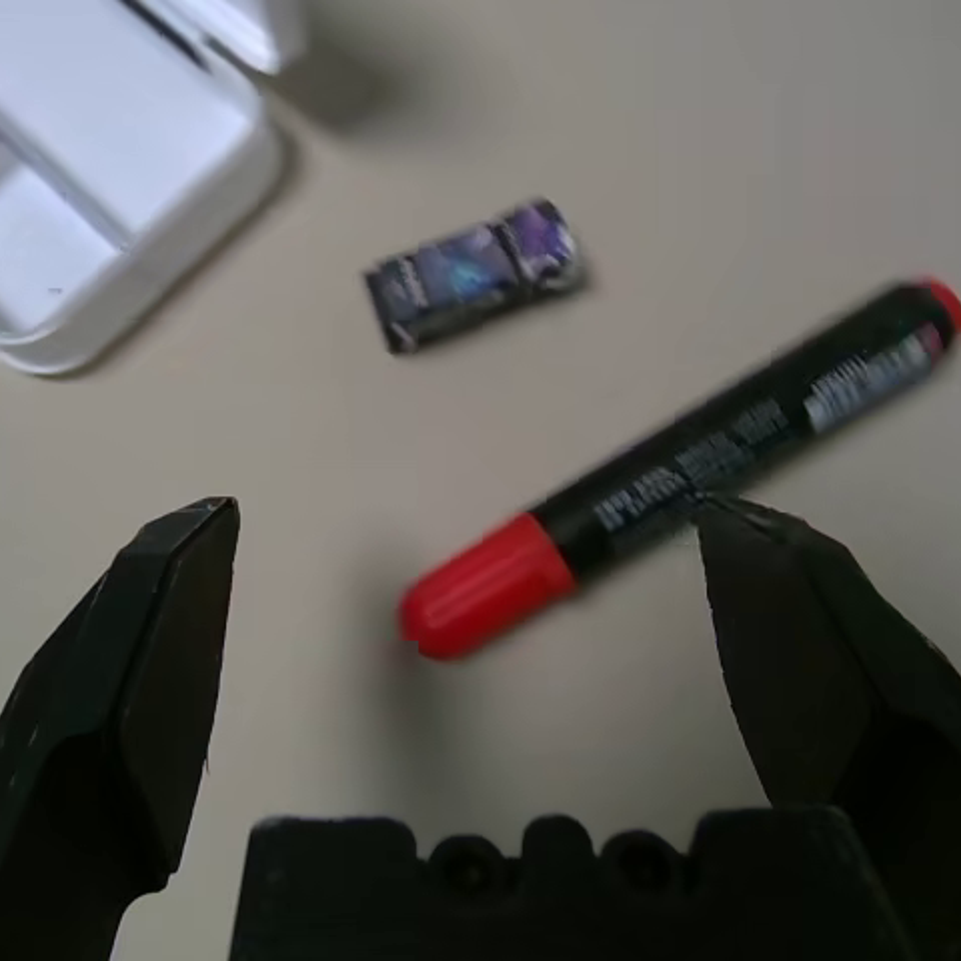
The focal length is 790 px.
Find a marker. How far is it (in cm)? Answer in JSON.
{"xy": [887, 345], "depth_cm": 14.9}
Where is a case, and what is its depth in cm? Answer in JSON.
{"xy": [51, 155], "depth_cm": 19.5}
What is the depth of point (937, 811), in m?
0.072
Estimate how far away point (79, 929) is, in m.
0.072
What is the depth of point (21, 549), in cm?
17.1
